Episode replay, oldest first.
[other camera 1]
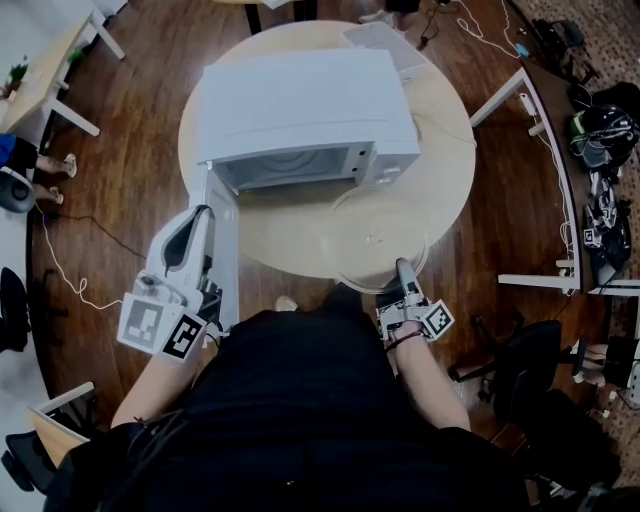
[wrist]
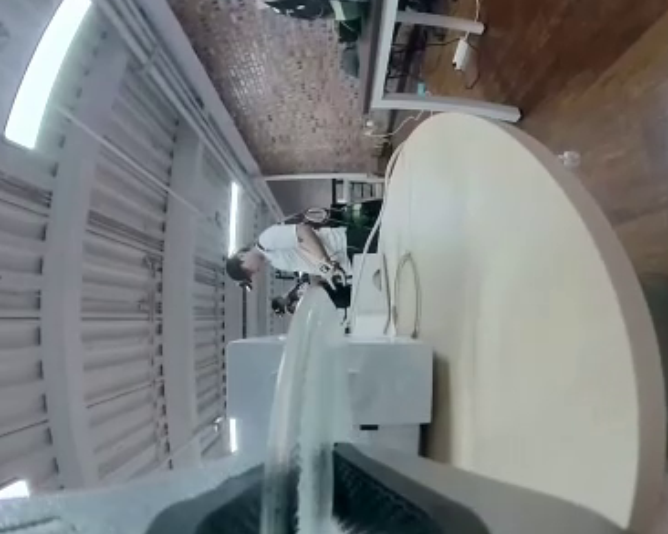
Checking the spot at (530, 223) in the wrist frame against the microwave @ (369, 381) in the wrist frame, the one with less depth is the spot at (530, 223) in the wrist frame.
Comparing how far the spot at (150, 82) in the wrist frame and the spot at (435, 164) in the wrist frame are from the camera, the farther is the spot at (150, 82) in the wrist frame.
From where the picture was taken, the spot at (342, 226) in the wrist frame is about 5.8 feet away.
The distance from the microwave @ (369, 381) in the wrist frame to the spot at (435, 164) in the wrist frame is 0.9 feet.
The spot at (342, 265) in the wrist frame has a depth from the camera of 5.5 feet.
